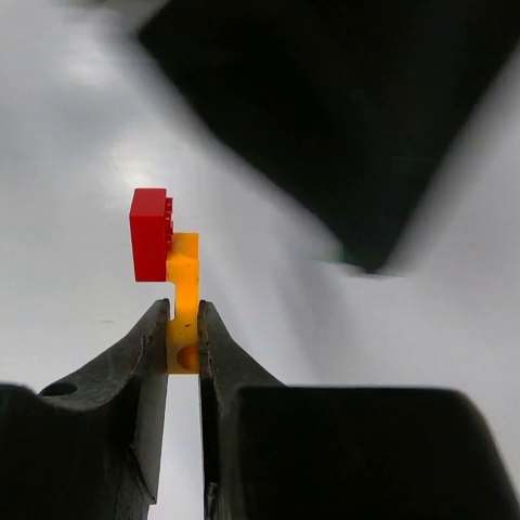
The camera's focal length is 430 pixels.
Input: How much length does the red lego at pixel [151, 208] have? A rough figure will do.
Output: about 28mm
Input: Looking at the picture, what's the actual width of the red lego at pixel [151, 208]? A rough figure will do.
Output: about 12mm
